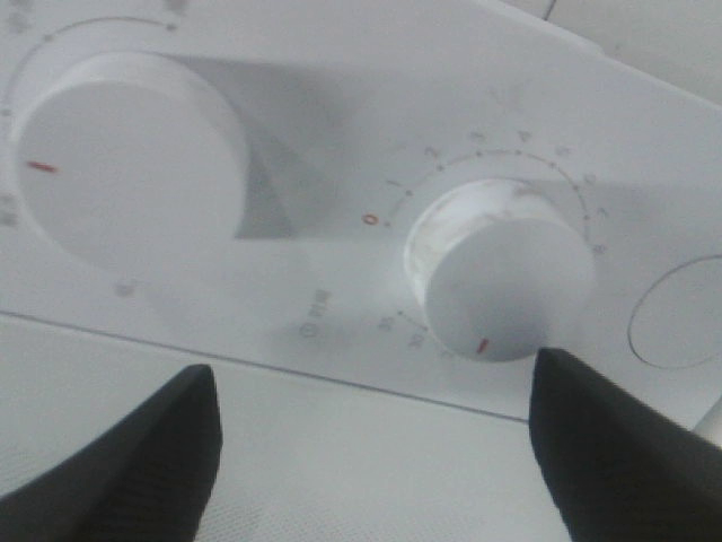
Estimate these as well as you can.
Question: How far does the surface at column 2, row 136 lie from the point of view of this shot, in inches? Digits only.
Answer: 4.3

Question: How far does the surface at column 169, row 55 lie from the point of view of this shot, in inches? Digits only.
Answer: 4.0

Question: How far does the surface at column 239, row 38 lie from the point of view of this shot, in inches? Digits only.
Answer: 4.0

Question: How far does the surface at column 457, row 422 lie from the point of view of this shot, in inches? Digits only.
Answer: 6.1

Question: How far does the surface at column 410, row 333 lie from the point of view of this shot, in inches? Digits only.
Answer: 5.4

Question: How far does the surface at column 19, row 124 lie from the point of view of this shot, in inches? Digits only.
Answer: 3.7

